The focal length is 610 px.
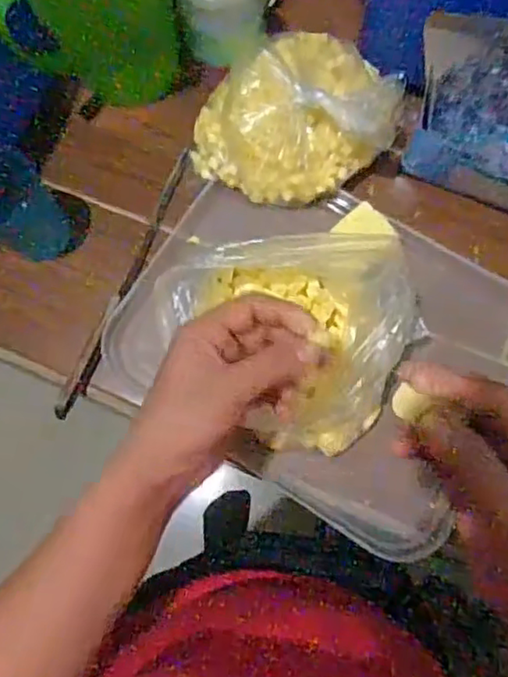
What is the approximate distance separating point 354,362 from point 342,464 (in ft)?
0.39

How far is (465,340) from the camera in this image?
516 mm

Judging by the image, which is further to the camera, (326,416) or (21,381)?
(21,381)

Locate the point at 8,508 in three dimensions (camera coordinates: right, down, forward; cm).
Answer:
(-28.1, 19.3, 71.8)

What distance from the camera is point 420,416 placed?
29.9 cm

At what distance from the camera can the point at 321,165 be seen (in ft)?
1.65

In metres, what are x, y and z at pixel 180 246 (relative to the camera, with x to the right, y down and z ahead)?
(-0.063, -0.080, 0.520)

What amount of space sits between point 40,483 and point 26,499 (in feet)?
0.07

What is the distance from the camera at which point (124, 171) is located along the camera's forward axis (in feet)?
1.99

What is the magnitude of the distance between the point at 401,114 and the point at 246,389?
0.32 meters

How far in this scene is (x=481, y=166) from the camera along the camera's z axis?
47.8 centimetres

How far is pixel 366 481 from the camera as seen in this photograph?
19.32 inches

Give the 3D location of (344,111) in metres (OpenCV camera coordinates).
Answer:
(0.071, -0.181, 0.465)

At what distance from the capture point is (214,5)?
0.46 meters

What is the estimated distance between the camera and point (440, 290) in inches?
20.59

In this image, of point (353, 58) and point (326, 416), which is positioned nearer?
point (326, 416)

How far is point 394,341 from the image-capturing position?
41.3cm

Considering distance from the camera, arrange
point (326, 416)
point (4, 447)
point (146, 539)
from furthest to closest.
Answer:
1. point (4, 447)
2. point (326, 416)
3. point (146, 539)

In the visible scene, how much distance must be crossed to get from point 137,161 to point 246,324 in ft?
1.09

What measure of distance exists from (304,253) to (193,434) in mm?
157

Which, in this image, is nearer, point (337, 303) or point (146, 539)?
point (146, 539)

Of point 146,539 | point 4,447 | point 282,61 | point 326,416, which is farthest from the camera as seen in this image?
point 4,447

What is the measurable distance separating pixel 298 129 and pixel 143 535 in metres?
0.33
